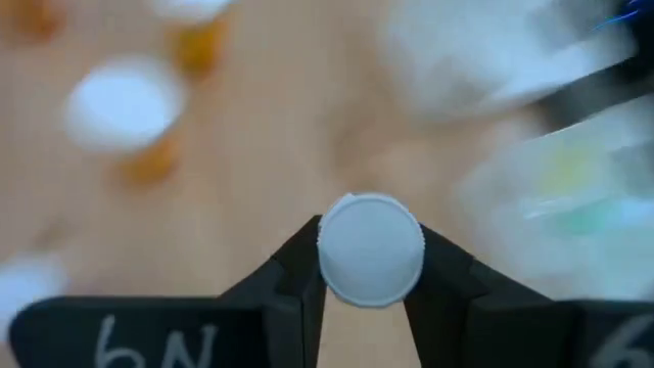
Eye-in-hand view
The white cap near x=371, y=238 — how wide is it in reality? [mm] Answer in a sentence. For the white cap near x=371, y=238, the width is 26 mm.
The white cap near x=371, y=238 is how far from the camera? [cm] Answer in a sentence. From the lens, the white cap near x=371, y=238 is about 7.7 cm away.
